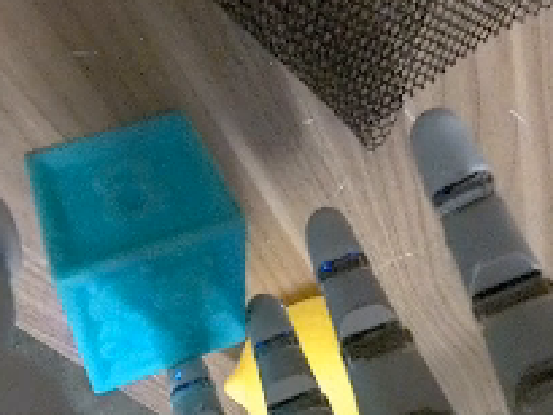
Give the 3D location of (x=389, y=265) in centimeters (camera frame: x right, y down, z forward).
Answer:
(5.6, 2.9, 31.7)

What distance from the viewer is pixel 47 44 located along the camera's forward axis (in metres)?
0.17

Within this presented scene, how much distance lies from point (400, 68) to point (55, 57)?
12.6 cm

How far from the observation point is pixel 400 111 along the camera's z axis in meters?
0.25

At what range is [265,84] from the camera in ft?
0.70

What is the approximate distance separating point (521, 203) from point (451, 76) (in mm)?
108

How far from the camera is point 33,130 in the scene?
0.18 metres

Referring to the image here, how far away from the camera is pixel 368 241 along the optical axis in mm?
297

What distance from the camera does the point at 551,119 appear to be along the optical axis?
30.1 cm

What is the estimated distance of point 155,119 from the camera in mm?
199

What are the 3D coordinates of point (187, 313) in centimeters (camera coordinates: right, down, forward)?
(-2.8, 3.1, 18.4)

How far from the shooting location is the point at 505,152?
0.989ft

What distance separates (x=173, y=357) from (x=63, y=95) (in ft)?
0.28

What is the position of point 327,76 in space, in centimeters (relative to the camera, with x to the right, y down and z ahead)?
(1.6, -4.0, 22.3)

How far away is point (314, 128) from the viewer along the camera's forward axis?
23.7cm

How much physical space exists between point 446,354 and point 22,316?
0.29 m

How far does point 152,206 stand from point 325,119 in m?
0.09
